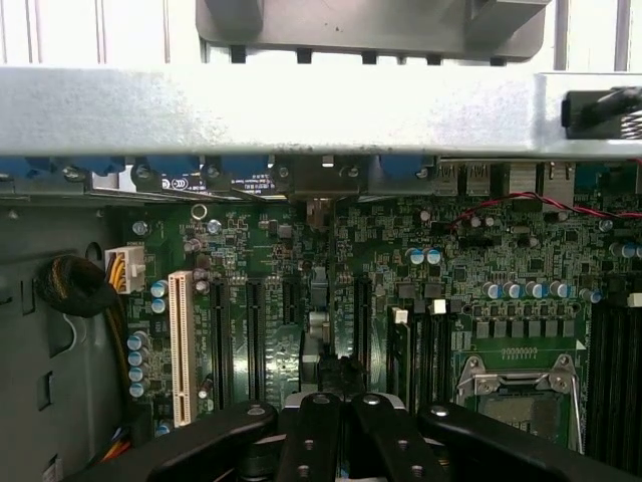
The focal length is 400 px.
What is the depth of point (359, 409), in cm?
10.3
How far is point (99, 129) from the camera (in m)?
0.07
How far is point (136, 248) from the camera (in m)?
0.21
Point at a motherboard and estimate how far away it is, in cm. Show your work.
Pixel: (466, 311)
Endpoints: (128, 308), (590, 325)
Apparent span = √((590 - 128)² + (325 - 308)²) = 462 px
Actual span ≈ 27.4 cm
Distance = focal length · actual span / apparent span = 400 · 27.4 / 462 = 23.7 cm
